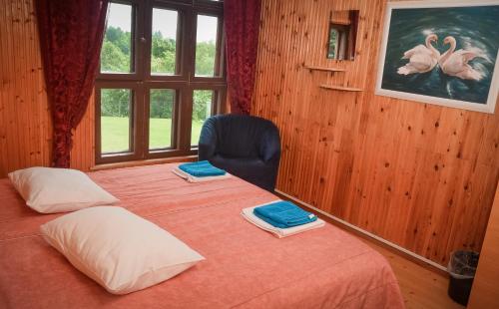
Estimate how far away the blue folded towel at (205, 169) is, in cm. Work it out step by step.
Edge pixels: (177, 167), (226, 173)
Actual size ~ 34.5 cm
Size in the image = sqrt((226 - 177)**2 + (173 - 167)**2) = 49 px
Focal length ~ 410 px
Depth = focal length * actual size / size in the image = 410 * 34.5 / 49 = 288.7 cm
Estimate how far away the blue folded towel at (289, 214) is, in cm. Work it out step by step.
Edge pixels: (253, 209), (317, 218)
Actual size ~ 35.0 cm
Size in the image = sqrt((317 - 253)**2 + (218 - 209)**2) = 65 px
Depth = focal length * actual size / size in the image = 410 * 35.0 / 65 = 220.8 cm
